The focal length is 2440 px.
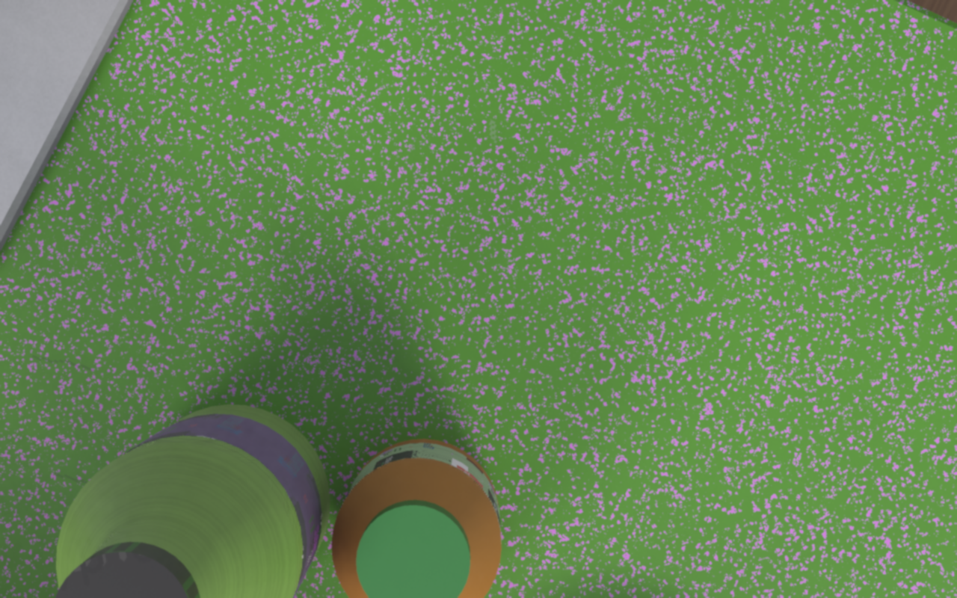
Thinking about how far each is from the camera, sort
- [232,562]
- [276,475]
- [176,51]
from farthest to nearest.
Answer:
[176,51] → [276,475] → [232,562]

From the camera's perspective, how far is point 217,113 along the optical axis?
744 millimetres

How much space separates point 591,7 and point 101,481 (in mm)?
232

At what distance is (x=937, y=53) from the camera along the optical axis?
2.441ft

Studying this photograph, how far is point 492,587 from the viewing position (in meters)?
0.75

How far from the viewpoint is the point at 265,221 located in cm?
74.5

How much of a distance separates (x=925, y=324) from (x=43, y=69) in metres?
0.28

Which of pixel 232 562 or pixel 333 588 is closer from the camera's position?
pixel 232 562

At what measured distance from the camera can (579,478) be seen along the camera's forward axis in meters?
0.75

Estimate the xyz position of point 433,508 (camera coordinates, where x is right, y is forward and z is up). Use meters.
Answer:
(-0.012, 0.642, -0.055)

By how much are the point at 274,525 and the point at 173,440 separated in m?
0.04

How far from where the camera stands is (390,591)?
0.64 metres

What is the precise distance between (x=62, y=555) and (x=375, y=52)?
0.691 ft

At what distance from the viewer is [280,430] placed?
2.356 feet

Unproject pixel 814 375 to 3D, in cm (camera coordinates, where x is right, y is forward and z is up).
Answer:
(10.3, 74.7, -2.3)

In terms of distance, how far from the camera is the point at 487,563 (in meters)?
0.67

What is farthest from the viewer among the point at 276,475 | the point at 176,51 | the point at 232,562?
the point at 176,51

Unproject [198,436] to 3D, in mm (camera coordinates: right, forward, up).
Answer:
(-72, 632, -35)

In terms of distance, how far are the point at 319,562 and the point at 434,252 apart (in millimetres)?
101

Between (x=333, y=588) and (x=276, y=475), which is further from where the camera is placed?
(x=333, y=588)

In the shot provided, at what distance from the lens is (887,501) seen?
0.75m

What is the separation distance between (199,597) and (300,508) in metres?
0.11
